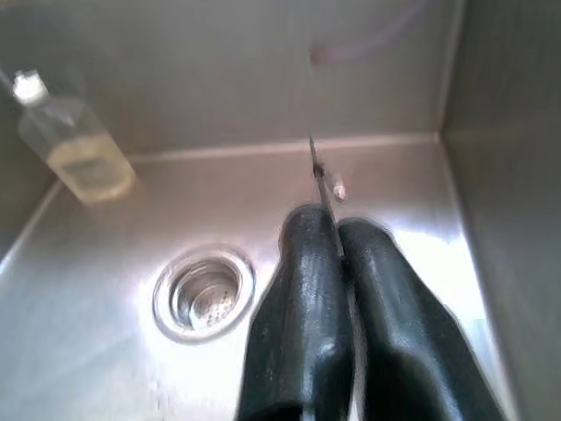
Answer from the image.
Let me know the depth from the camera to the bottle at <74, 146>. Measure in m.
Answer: Roughly 0.420 m.
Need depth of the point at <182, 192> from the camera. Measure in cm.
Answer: The depth is 46.7 cm.
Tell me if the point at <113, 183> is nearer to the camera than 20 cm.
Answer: nope
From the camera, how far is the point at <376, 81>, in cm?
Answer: The camera is 38.7 cm from the point at <376, 81>.
